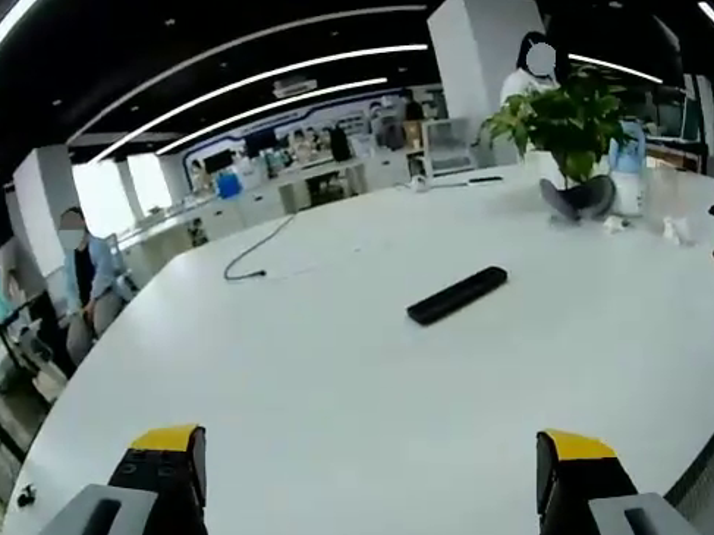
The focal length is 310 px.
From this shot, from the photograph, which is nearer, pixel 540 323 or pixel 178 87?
pixel 540 323

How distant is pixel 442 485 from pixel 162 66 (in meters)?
4.418

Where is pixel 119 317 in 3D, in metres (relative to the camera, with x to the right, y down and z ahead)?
(-0.660, 0.129, 0.665)

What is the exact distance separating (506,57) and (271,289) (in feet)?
11.005

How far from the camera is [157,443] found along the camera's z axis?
3.01 inches

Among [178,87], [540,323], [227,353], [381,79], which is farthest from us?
[381,79]

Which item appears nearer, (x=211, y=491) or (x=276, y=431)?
(x=211, y=491)

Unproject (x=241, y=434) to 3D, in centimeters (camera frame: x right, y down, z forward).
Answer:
(-11.7, 16.3, 25.9)

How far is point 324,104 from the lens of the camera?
4995mm

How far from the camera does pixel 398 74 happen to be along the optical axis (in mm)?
4866

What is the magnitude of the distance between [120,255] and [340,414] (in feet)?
7.732

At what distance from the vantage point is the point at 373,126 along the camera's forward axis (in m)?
3.409

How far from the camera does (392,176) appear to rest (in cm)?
278.8

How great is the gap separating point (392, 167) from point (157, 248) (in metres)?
2.452

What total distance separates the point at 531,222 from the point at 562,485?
1.963 feet

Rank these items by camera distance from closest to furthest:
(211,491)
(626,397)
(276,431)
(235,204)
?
1. (626,397)
2. (211,491)
3. (276,431)
4. (235,204)

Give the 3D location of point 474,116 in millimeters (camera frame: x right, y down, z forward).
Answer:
(1260, -1672, 2941)

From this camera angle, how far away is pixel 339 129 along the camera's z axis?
3.382 metres

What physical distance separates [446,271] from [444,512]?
35.2 cm

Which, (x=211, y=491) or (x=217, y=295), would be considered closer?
(x=211, y=491)

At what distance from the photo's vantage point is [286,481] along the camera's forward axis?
204mm

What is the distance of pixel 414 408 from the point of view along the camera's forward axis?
0.817ft

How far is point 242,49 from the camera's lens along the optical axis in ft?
10.430
